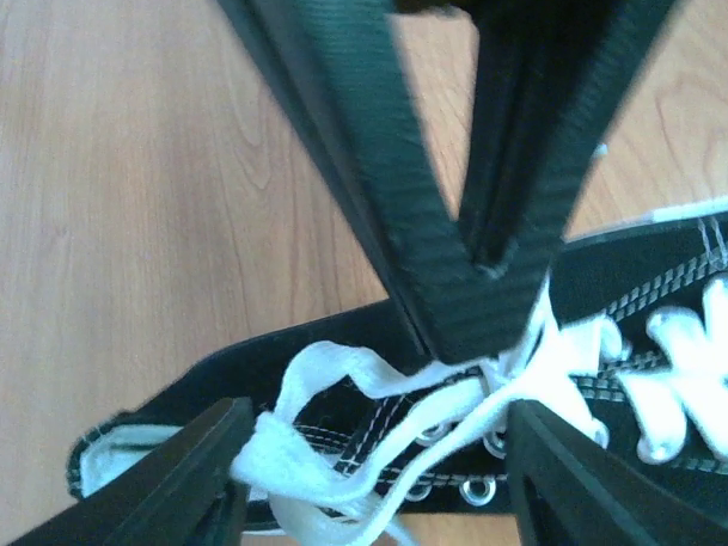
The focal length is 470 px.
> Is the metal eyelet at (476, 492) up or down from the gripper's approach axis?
Down
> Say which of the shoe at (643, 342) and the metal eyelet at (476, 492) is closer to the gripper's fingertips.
The metal eyelet
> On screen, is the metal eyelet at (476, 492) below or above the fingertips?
Below
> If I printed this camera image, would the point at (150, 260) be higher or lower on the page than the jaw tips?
Higher
